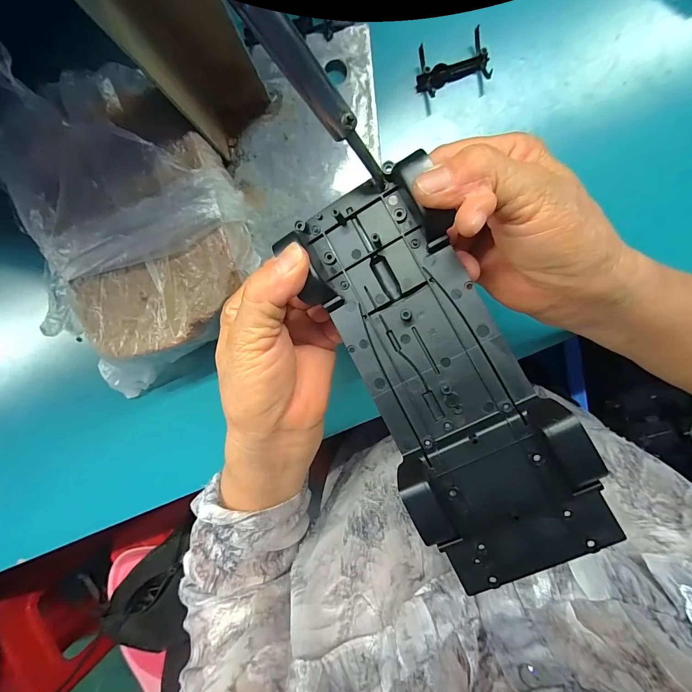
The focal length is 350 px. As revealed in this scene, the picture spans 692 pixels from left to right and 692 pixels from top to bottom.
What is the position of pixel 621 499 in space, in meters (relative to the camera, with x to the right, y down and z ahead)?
(0.157, 0.088, 0.197)

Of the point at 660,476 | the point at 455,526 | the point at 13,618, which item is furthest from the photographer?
the point at 13,618

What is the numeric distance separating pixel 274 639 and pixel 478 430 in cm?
19.8

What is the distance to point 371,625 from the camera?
0.644ft

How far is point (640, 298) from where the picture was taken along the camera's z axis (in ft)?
0.573

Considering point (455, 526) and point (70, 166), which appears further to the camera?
point (70, 166)

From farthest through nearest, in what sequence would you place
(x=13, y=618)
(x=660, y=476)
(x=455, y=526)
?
(x=13, y=618) → (x=660, y=476) → (x=455, y=526)

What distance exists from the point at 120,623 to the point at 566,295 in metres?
0.728

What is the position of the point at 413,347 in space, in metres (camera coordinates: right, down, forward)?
(0.033, 0.001, 0.171)

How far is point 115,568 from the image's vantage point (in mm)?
605

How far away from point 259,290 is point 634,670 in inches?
8.86

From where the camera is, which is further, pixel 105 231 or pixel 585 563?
pixel 105 231

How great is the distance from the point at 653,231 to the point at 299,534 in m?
0.461

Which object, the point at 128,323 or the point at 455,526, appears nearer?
the point at 455,526

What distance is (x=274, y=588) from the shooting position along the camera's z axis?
0.261m

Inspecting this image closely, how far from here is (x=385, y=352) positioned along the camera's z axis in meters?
0.174

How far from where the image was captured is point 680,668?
13.2 cm

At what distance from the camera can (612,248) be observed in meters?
0.156

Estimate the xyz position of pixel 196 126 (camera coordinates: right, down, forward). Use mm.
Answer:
(-96, -141, 223)

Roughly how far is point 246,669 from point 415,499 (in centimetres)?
16.7

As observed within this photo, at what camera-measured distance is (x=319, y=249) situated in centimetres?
18.2

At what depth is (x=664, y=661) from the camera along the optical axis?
13.5cm

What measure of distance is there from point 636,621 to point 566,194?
0.184 m
